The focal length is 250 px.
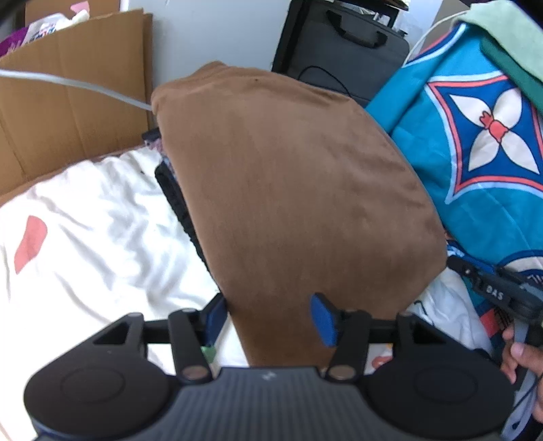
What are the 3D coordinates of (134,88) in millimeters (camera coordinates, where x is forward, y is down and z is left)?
(263, -210, 181)

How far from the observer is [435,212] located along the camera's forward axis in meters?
0.25

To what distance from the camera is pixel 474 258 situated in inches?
11.03

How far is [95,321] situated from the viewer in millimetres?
183

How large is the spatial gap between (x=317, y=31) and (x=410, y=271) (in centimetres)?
61.7

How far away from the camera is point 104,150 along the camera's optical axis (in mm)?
315

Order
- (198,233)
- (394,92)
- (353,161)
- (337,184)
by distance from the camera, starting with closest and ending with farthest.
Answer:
(198,233) < (337,184) < (353,161) < (394,92)

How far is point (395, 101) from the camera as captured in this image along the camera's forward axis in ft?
0.91

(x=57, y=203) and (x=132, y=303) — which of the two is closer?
(x=132, y=303)

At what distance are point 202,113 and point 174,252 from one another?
5.30 inches

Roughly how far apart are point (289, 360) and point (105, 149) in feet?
1.26

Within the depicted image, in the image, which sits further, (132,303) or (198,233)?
(132,303)

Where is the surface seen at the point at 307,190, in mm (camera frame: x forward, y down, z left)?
(184, -38, -30)

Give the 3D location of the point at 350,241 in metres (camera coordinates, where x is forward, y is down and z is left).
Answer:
(0.186, 0.000, -0.064)

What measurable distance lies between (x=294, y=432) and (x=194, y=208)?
0.14m

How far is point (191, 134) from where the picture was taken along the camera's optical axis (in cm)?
16.9

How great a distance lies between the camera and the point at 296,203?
0.18 metres

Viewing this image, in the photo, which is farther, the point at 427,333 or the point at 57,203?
the point at 57,203

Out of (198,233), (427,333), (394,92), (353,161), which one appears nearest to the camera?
(427,333)

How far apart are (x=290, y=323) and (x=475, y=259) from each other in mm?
321

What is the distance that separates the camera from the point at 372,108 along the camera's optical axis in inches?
12.80

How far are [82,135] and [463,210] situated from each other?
55.2 centimetres

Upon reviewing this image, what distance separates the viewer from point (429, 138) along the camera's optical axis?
25.4 centimetres
